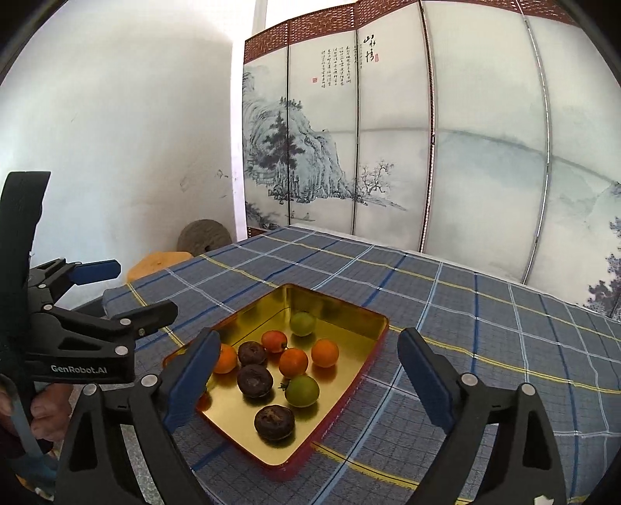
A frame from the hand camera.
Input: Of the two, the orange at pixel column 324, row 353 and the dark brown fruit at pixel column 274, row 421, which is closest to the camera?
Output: the dark brown fruit
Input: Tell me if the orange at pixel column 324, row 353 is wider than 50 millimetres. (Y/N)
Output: N
